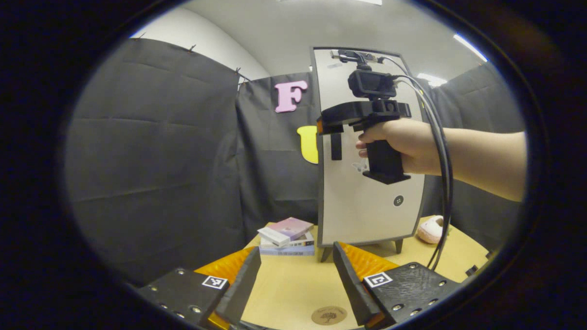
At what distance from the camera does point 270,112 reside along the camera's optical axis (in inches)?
44.61

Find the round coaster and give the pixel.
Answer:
(329, 315)

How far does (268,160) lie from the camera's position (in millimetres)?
1077

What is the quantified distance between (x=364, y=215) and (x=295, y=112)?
935 mm

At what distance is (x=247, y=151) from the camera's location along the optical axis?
1.103m

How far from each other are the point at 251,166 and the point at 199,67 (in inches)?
36.81

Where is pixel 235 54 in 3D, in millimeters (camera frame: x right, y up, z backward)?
(-713, 1577, -1366)

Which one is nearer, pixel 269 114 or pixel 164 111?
pixel 164 111

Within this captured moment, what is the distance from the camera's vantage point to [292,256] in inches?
21.49

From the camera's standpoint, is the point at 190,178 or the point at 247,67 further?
the point at 247,67

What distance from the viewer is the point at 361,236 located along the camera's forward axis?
0.448 meters

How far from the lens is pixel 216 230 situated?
0.851 m

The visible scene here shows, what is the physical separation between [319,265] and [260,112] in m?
1.180

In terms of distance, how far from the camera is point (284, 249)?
564 millimetres

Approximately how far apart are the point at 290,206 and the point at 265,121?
73.4cm

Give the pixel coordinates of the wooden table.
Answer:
(291,289)

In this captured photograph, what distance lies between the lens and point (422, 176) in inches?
15.29

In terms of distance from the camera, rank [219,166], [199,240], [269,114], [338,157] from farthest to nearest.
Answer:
[269,114] > [219,166] > [199,240] > [338,157]

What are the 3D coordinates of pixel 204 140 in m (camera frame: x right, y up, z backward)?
(-0.558, 0.174, -0.854)
